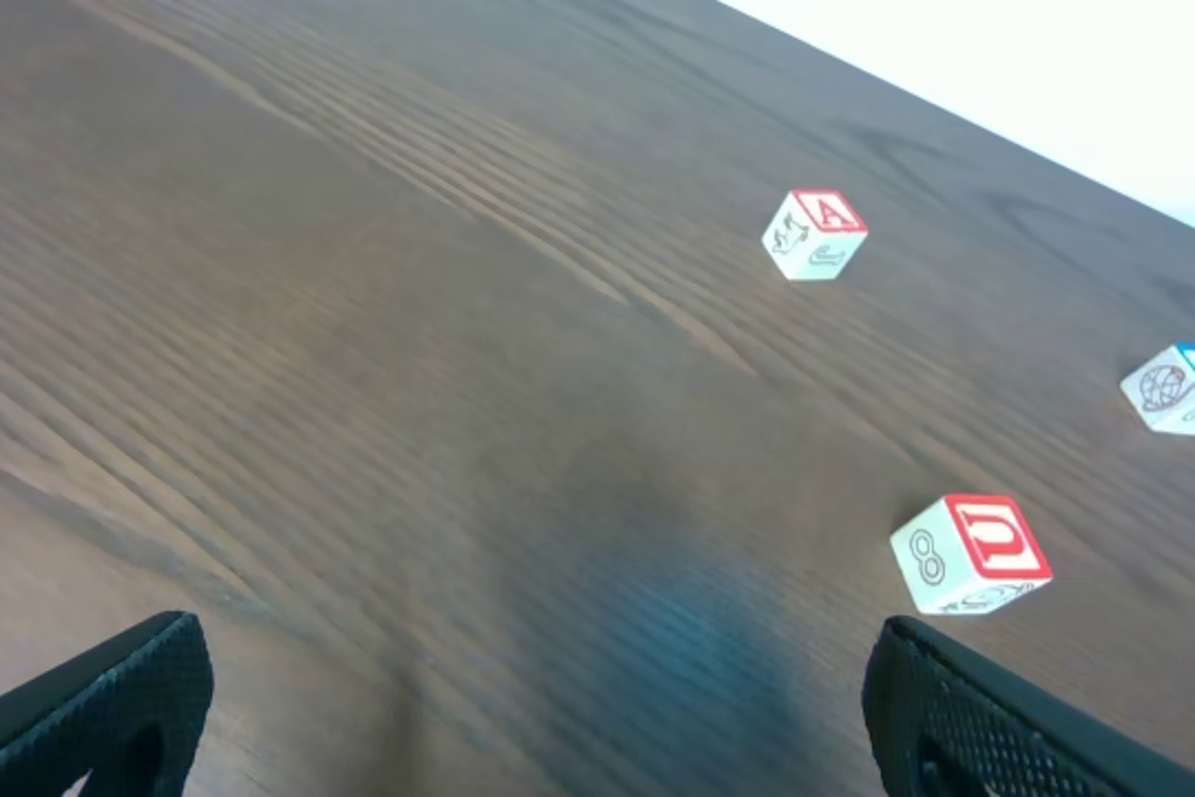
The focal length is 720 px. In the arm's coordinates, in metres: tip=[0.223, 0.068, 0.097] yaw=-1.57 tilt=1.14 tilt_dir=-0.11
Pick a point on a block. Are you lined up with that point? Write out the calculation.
Block: at (965, 550)
Where the gripper would land, going straight down: below the image
Gap right in the image ≈ 0.163 m
Gap up in the image ≈ 0.073 m
Image right, in the arm's axes = (cos(yaw), sin(yaw)) = (cos(-1.57), sin(-1.57)) = (0.001, -1.000)
Image up, in the arm's axes = (-sin(yaw), cos(yaw)) = (1.000, 0.001)
Move = gap right · image right + gap up · image up = 0.163 · (0.001, -1.000) + 0.073 · (1.000, 0.001) = (0.073, -0.163) m
New position = tip + move = (0.223, 0.068) + (0.073, -0.163) = (0.296, -0.095) m
Distance to move = √(0.073² + (-0.163)²) = 0.179 m
Lined up (within 0.02 m)? 0.179 ≥ 0.02, so no
